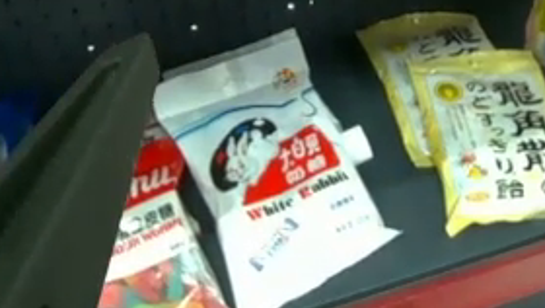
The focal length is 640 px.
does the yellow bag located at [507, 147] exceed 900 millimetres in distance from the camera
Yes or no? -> No.
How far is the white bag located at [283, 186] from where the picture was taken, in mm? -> 513 millimetres.
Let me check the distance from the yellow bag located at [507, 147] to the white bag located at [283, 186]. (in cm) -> 19.3 centimetres.
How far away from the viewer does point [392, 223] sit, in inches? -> 20.4 inches.
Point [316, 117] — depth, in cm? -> 54.0 centimetres.
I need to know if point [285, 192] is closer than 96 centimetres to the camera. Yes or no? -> Yes.
